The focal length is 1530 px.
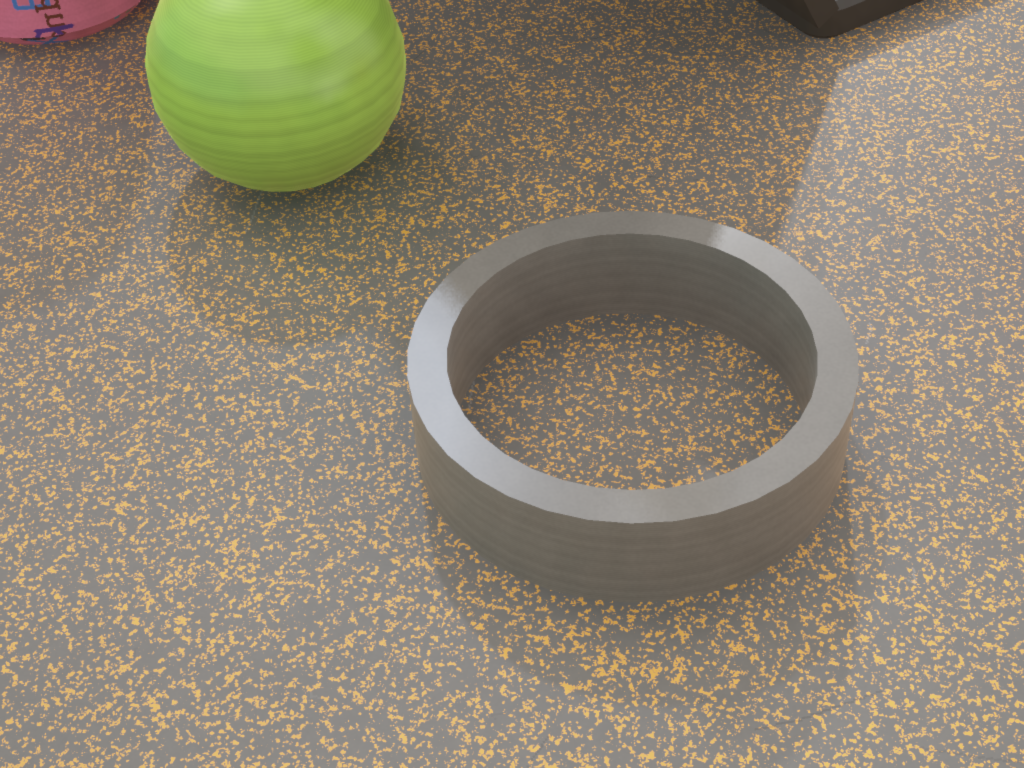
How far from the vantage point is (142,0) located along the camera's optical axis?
1.536 feet

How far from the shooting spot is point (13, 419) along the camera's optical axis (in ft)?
1.12

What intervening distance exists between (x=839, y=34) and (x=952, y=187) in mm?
73

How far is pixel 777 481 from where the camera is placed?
28.9 centimetres

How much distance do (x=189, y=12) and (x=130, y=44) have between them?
99mm

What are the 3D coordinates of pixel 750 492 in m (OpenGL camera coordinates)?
(0.045, -0.020, -0.287)

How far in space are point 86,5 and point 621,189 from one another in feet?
0.56

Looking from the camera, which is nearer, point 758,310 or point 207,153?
point 758,310

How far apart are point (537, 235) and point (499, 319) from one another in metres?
0.02

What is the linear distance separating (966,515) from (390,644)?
0.392 feet

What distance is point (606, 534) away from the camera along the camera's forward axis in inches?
11.26

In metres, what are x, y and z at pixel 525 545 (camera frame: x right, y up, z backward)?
(0.003, -0.031, -0.296)

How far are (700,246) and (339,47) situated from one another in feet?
0.32

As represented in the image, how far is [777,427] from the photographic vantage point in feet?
1.09

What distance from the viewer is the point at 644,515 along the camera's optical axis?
0.28m

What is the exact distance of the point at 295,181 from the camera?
37.8 centimetres

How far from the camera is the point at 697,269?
34.4cm

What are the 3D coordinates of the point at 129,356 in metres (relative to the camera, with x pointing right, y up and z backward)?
(-0.089, 0.006, -0.355)

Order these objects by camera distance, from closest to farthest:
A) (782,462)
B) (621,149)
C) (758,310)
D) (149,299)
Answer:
1. (782,462)
2. (758,310)
3. (149,299)
4. (621,149)

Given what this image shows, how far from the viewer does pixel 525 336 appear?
1.163 feet

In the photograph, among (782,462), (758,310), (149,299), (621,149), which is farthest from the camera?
(621,149)

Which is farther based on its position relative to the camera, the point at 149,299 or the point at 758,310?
the point at 149,299
